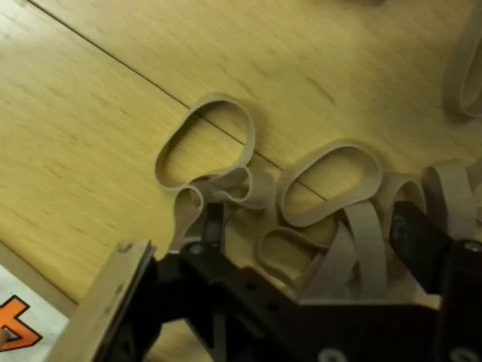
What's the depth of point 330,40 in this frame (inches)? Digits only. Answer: 6.1
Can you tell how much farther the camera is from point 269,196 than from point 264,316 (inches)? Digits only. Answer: 3.5
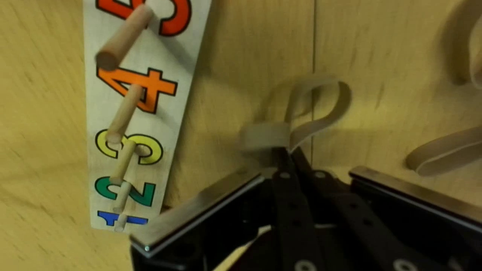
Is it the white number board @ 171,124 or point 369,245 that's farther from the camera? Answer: white number board @ 171,124
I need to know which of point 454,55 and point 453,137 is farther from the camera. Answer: point 453,137
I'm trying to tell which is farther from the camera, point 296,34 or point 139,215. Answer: point 139,215
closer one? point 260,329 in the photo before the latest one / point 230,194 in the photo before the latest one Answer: point 260,329 in the photo before the latest one
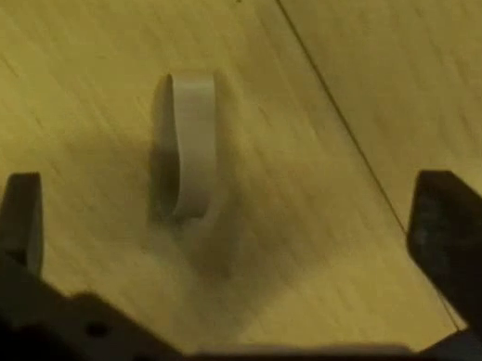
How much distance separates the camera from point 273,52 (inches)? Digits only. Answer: 8.6
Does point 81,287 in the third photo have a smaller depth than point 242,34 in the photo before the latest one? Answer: no
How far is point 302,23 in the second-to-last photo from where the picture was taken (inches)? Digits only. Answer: 5.4
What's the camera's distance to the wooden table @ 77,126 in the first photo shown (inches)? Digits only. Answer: 6.1
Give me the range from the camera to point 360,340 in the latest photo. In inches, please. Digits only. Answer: 11.9
